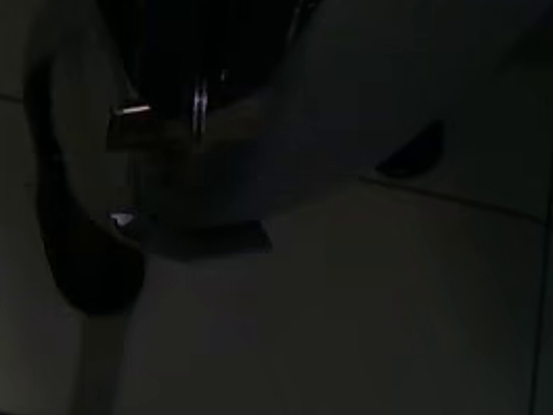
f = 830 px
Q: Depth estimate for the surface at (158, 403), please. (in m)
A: 0.605 m
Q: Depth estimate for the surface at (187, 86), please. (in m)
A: 0.091 m
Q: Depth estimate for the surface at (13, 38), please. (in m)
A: 0.606 m
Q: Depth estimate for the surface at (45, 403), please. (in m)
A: 0.579 m
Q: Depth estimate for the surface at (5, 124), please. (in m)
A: 0.595 m
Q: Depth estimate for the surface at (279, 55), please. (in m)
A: 0.090 m
